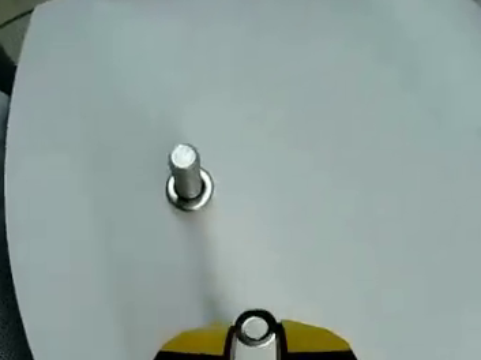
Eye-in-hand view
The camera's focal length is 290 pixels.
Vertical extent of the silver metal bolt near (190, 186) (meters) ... 0.068
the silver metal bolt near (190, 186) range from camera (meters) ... 0.194
